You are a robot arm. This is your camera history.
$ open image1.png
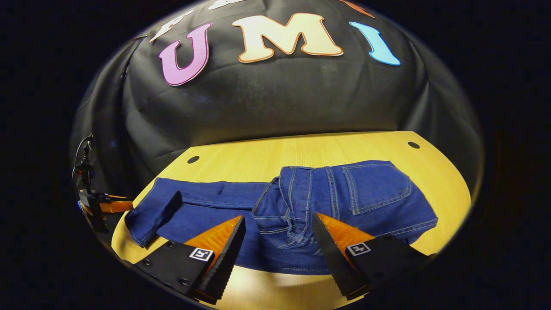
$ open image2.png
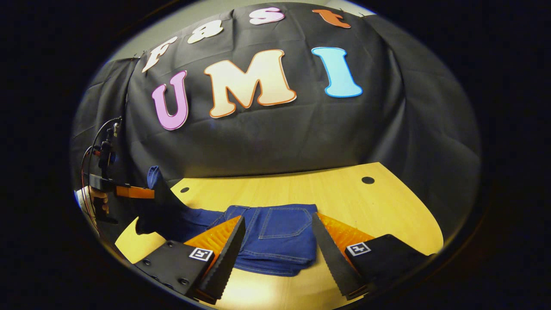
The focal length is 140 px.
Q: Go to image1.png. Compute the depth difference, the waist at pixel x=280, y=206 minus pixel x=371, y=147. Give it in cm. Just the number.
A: -17.2
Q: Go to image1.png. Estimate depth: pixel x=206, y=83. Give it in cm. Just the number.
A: 39.1
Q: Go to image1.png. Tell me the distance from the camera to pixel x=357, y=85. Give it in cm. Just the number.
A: 36.2
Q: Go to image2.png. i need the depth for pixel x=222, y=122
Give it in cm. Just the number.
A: 54.0
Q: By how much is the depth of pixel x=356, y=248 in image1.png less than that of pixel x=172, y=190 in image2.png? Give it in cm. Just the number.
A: 55.5
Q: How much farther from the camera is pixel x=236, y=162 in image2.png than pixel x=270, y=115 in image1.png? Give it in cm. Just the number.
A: 15.7
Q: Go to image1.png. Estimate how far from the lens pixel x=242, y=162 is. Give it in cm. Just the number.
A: 42.2
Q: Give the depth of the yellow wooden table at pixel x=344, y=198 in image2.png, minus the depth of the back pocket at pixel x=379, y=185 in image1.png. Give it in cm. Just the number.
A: 22.7
